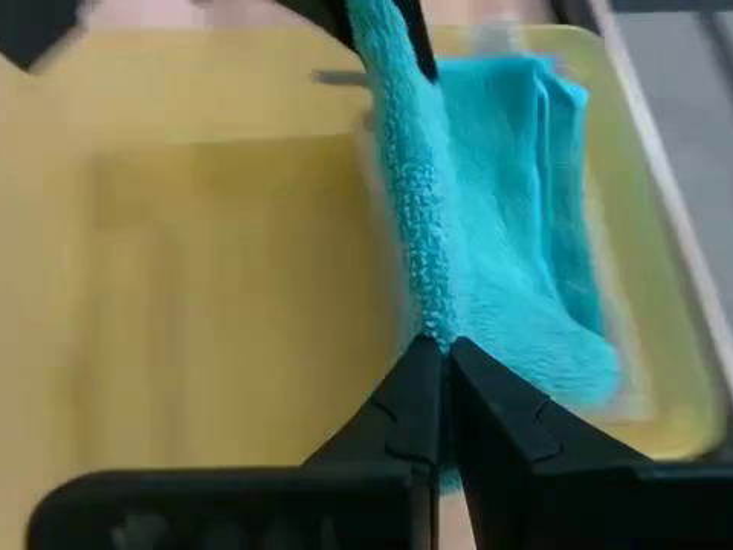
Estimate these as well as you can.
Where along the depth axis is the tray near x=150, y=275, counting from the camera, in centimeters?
23.8 centimeters.
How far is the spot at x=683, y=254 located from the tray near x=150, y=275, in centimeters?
27.7 centimeters.
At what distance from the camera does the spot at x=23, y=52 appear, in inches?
6.1 inches.
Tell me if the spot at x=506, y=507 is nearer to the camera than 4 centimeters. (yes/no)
No.
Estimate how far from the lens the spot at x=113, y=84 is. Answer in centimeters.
26.7 centimeters.
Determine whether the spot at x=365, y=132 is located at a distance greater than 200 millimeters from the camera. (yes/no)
Yes.
